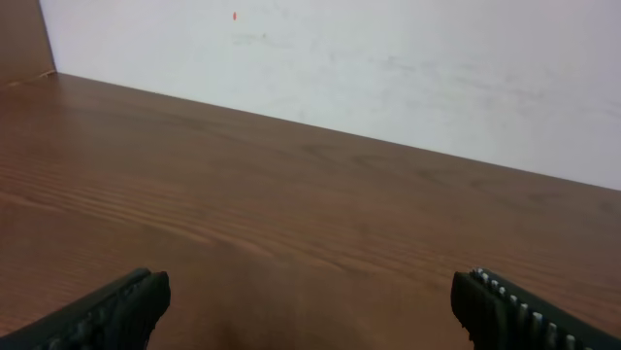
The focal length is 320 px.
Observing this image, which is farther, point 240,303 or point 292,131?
point 292,131

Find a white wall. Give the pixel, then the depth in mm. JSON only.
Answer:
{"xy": [388, 68], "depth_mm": 570}

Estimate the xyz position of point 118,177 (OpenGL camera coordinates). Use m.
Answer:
(-0.250, -0.001, -0.403)

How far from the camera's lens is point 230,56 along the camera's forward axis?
59.3cm

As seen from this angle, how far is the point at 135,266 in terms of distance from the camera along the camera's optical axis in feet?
0.97

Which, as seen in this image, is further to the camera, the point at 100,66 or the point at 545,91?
the point at 100,66

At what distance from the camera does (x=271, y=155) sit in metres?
0.52

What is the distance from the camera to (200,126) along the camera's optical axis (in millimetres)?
556

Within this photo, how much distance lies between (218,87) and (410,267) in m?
0.49

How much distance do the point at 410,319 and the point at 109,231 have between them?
31.8 centimetres

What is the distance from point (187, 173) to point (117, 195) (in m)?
0.09

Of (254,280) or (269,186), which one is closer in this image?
(254,280)

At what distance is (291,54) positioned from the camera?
579mm

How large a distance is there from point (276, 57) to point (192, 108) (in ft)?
0.63

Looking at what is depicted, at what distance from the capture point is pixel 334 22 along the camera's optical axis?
1.780 feet

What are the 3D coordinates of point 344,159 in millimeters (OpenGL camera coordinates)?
(55, 28, -545)

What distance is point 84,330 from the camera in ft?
0.21

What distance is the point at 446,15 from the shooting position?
51.6cm
